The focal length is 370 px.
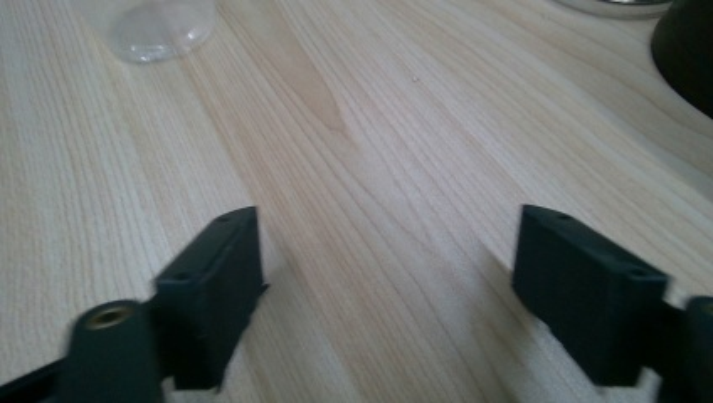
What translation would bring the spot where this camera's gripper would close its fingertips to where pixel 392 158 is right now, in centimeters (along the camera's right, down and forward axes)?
(0.4, -2.3, 1.4)

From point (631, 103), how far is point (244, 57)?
0.507 ft

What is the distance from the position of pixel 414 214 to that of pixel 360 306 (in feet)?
0.110

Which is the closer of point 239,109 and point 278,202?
point 278,202

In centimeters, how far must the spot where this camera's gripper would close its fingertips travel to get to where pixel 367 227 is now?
0.5

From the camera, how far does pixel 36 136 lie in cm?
13.3

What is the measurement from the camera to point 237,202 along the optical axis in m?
0.118

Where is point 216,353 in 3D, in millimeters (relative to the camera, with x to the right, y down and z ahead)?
(-25, 27, 65)

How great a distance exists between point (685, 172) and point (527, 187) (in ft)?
0.179

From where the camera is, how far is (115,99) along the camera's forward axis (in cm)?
14.2

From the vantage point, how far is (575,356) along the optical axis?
0.070 metres

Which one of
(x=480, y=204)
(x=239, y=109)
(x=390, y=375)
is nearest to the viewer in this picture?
(x=390, y=375)

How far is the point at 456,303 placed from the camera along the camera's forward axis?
0.331ft

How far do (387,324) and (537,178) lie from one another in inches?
2.75

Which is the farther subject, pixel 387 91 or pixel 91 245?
pixel 387 91

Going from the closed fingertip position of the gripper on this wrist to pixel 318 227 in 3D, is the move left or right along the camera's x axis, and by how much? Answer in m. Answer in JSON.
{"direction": "left", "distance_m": 0.020}

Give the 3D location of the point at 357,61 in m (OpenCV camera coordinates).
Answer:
(0.001, -0.059, 0.152)

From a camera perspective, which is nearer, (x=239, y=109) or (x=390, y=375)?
(x=390, y=375)

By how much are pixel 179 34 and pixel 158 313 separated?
0.144 meters

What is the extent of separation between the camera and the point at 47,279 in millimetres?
106

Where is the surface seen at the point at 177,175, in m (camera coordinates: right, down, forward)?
(-0.060, -0.009, 0.124)

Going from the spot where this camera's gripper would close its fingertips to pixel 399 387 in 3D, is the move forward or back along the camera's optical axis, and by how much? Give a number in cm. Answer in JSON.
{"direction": "back", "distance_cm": 2.2}

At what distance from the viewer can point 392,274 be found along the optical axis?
10.5cm

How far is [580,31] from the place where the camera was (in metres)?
0.160

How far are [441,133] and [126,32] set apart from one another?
14.5 cm

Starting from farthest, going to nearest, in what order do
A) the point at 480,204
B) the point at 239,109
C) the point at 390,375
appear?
the point at 239,109 > the point at 480,204 > the point at 390,375

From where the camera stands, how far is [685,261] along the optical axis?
0.347 feet
